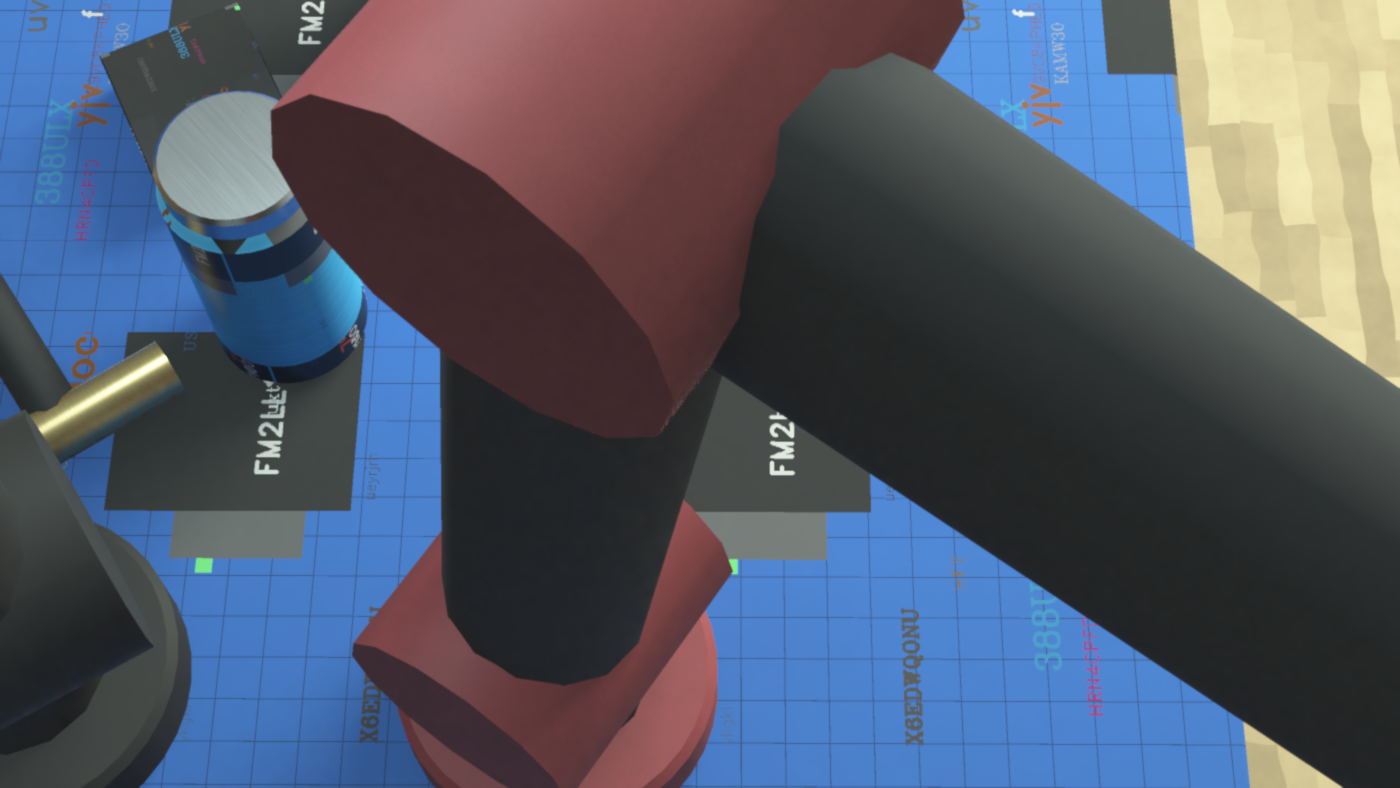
Distance of the jar @ (254, 244) relative to the spot at pixel (273, 215)?
=> 18 mm
Find the depth of the spot at pixel (434, 61).
=> 428 mm
Could you check if the jar @ (254, 244) is closer to the camera than 400 mm? Return a boolean.
=> False
How much is the distance from the spot at pixel (119, 340) to the spot at pixel (434, 61)?
=> 664 mm
